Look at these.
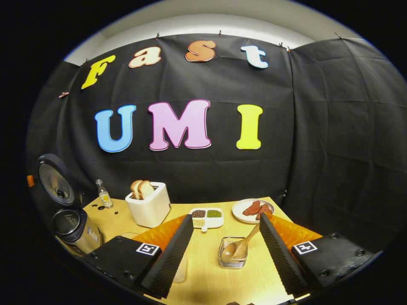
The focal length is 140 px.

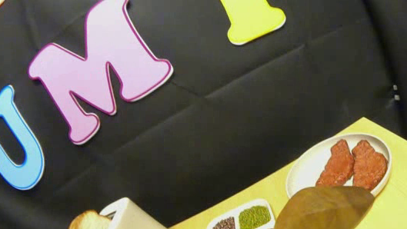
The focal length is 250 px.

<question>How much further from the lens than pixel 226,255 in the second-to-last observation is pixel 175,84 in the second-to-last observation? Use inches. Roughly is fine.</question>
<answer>17 inches</answer>
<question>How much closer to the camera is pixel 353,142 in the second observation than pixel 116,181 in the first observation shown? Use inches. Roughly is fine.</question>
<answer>12 inches</answer>
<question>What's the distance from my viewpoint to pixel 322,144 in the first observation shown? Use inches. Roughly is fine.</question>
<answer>25 inches</answer>
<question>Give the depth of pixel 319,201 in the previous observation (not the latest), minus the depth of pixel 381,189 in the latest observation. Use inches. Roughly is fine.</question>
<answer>12 inches</answer>
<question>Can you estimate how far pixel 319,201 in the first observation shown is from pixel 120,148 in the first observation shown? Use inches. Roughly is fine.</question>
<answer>52 inches</answer>
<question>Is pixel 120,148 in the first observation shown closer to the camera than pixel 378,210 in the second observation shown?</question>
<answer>No</answer>
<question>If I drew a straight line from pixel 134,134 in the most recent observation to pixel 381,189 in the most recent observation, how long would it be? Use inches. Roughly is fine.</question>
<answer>23 inches</answer>
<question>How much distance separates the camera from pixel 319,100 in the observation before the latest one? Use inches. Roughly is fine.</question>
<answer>24 inches</answer>
